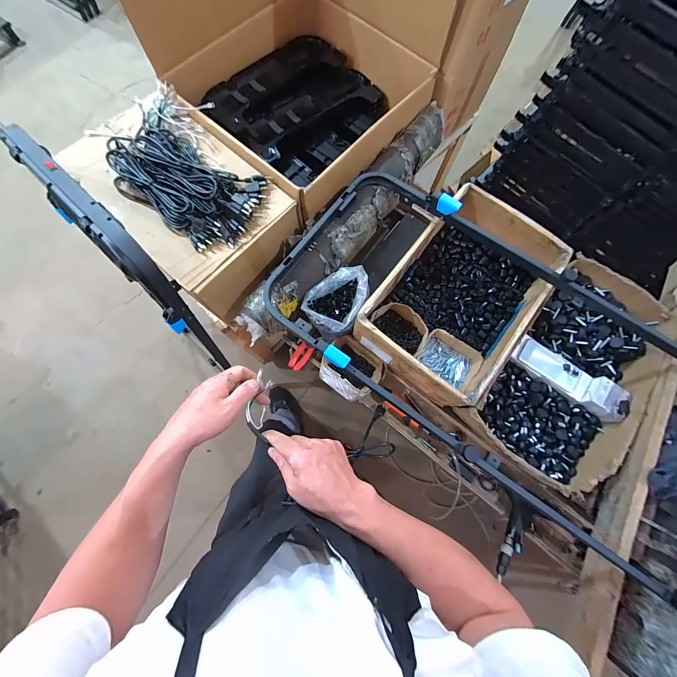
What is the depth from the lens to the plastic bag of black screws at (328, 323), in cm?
78.0
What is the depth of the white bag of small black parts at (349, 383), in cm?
82.6
